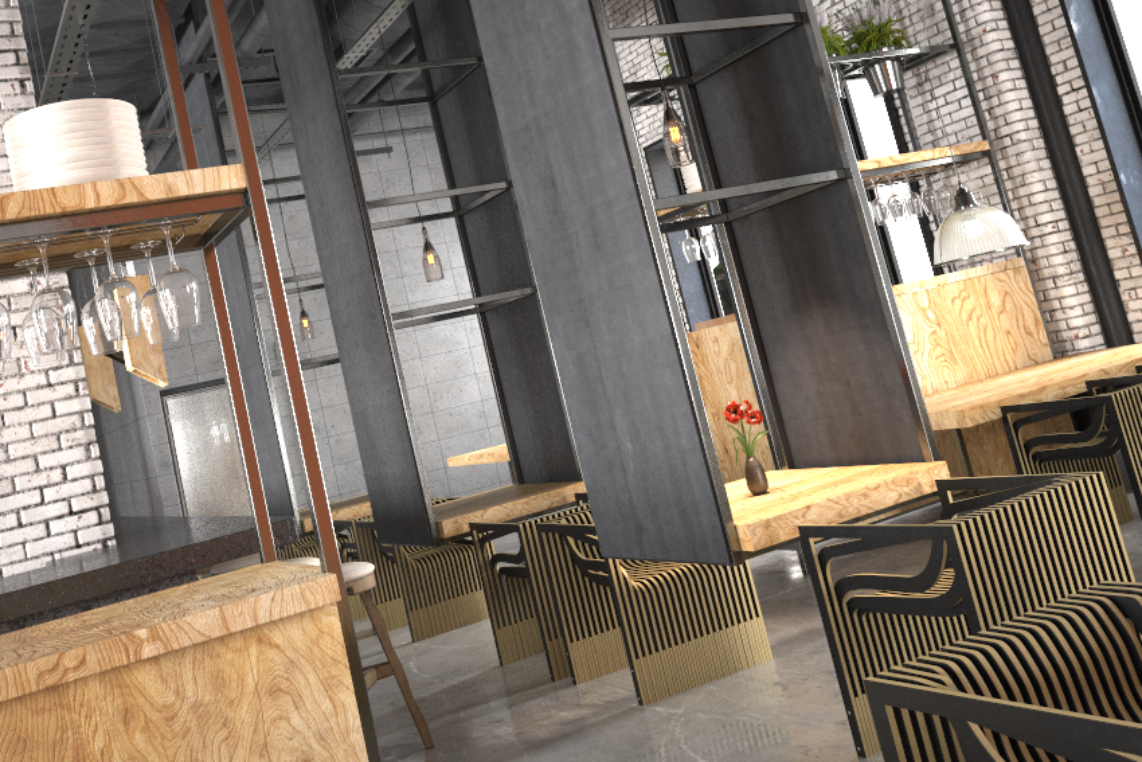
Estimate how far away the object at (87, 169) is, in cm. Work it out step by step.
Edges: (10, 174), (145, 157)
True span ≈ 35.1 cm
Apparent span = √((145 - 10)² + (174 - 157)²) = 136 px
Focal length ≈ 1190 px
Depth = focal length · true span / apparent span = 1190 · 35.1 / 136 = 307.1 cm
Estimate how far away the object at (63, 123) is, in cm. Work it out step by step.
Edges: (3, 124), (139, 126)
True span ≈ 35.2 cm
Apparent span = √((139 - 3)² + (126 - 124)²) = 136 px
Depth = focal length · true span / apparent span = 1190 · 35.2 / 136 = 308.0 cm
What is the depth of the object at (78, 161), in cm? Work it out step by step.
Edges: (9, 169), (146, 162)
True span ≈ 35.4 cm
Apparent span = √((146 - 9)² + (169 - 162)²) = 137 px
Depth = focal length · true span / apparent span = 1190 · 35.4 / 137 = 307.5 cm
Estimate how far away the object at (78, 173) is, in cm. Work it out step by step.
Edges: (11, 178), (146, 165)
True span ≈ 34.8 cm
Apparent span = √((146 - 11)² + (178 - 165)²) = 136 px
Depth = focal length · true span / apparent span = 1190 · 34.8 / 136 = 304.5 cm
